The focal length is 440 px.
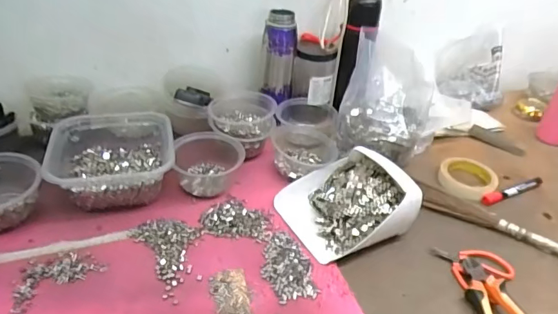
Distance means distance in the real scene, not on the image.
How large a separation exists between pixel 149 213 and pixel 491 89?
2.522 feet

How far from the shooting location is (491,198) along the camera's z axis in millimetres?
729

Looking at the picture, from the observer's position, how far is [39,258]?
0.553 meters

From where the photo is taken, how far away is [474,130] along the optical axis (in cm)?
89.0

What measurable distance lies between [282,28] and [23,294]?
571mm

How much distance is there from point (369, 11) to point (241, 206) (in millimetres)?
438

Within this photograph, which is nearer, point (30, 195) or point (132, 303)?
point (132, 303)

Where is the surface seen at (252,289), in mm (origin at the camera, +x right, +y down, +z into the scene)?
(-33, 163, 544)

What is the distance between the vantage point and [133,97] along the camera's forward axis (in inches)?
31.48

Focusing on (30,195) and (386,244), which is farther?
(386,244)

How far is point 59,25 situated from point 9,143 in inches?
8.97

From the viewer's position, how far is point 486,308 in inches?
20.95

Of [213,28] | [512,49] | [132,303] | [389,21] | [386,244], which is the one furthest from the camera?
[512,49]

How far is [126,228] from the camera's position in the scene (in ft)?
2.018

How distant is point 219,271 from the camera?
0.560 m

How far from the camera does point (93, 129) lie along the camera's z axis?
27.97 inches

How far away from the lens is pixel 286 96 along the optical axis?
2.822 ft

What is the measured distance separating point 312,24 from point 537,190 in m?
0.513

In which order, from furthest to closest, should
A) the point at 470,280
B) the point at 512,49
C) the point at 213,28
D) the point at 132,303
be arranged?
the point at 512,49, the point at 213,28, the point at 470,280, the point at 132,303

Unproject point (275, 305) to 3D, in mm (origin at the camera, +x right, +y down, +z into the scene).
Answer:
(-4, 178, 527)

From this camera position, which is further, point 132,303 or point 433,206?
point 433,206

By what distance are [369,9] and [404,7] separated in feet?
0.506

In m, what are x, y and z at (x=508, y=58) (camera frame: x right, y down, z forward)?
(0.572, -0.244, 1.091)
